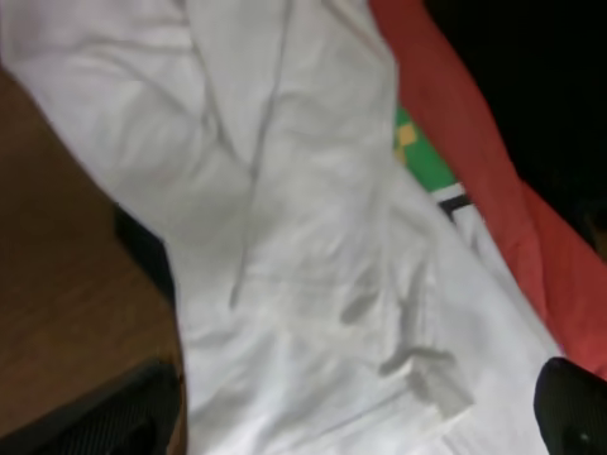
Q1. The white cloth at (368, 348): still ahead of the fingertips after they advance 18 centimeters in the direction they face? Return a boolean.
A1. False

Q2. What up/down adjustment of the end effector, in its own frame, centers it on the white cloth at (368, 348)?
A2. Down 6.0 centimeters

